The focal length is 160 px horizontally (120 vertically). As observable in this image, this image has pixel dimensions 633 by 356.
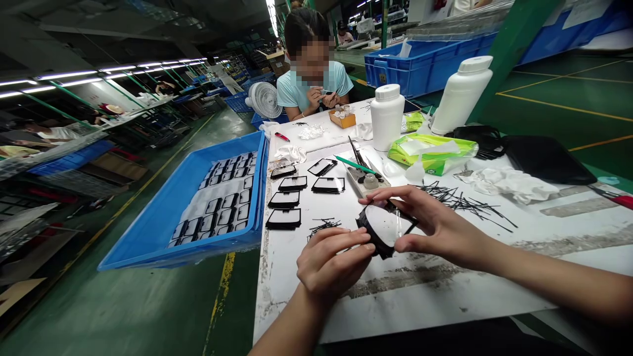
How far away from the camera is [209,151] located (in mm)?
855

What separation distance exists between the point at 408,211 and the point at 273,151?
54.2cm

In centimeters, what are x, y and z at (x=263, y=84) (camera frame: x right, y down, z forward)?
(-43.2, -89.4, 113.8)

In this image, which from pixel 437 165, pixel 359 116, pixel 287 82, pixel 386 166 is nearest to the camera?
pixel 437 165

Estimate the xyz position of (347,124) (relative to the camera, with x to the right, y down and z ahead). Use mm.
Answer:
(90, -262, 581)

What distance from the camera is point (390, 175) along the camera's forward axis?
14.51 inches

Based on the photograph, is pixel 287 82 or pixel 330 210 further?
pixel 287 82

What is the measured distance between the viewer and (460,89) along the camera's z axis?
1.048 ft

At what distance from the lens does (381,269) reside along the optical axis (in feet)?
0.797

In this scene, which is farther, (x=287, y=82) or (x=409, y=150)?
(x=287, y=82)

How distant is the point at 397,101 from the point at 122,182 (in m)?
3.894

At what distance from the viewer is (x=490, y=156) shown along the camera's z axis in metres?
0.332

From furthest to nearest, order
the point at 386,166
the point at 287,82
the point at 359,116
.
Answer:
the point at 287,82, the point at 359,116, the point at 386,166

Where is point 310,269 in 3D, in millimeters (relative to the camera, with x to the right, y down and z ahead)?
(-12, 118, 152)

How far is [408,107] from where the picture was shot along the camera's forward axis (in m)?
0.691

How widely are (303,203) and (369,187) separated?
165 mm

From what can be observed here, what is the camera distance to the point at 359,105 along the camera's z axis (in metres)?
0.540

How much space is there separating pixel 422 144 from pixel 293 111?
796mm

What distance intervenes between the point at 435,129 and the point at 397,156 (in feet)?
0.572

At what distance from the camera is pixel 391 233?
0.918 ft

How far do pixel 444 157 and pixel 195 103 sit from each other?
607.2cm

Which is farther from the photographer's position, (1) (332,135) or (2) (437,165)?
(1) (332,135)

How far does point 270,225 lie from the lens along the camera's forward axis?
14.01 inches
